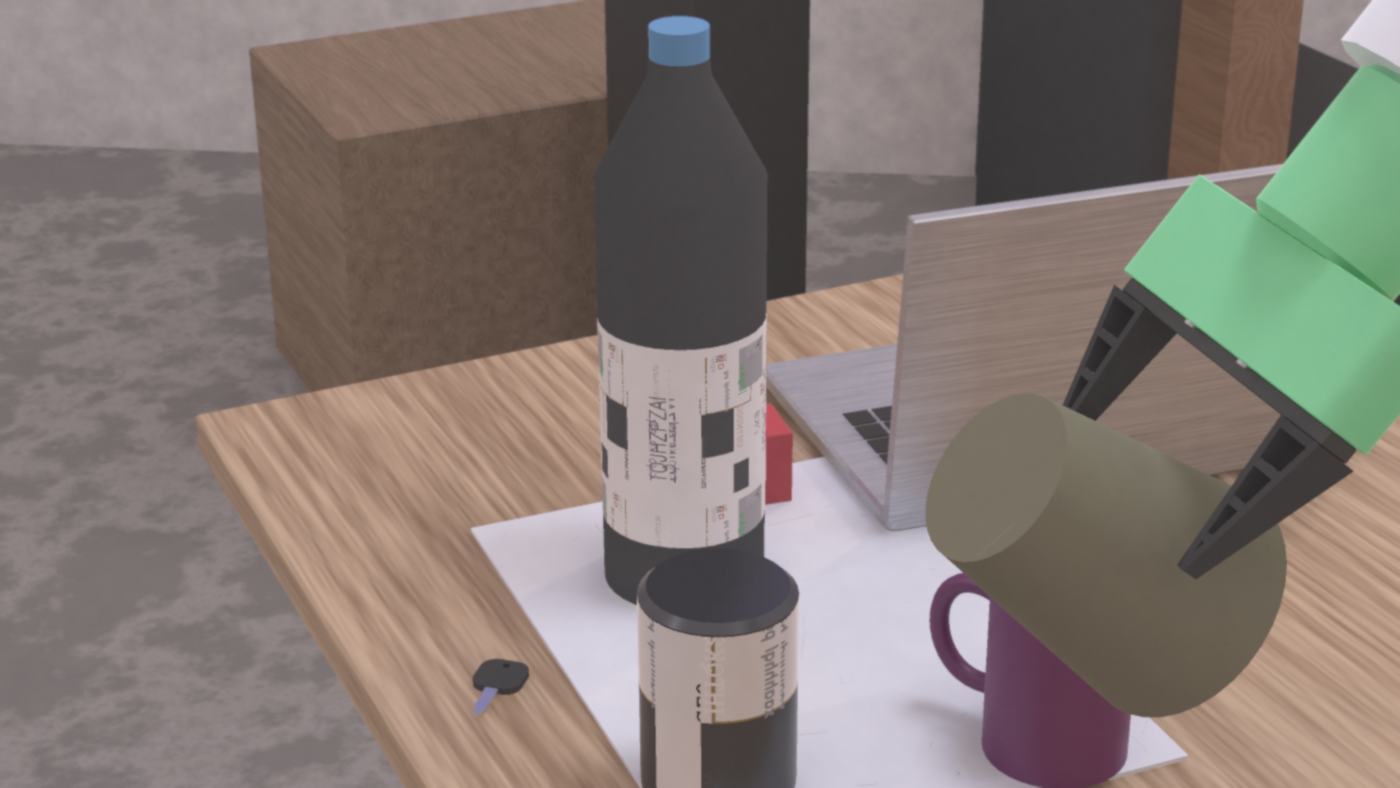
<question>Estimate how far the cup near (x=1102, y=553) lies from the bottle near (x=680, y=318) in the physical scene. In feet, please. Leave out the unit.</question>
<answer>1.5</answer>
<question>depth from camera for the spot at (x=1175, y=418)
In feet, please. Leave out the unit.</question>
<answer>4.5</answer>
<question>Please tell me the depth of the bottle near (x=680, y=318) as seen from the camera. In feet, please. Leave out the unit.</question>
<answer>3.9</answer>
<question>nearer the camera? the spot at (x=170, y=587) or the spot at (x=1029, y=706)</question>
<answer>spot at (x=1029, y=706)</answer>
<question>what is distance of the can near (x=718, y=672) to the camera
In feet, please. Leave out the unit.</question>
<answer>3.5</answer>
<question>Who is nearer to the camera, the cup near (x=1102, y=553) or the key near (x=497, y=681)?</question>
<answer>cup</answer>
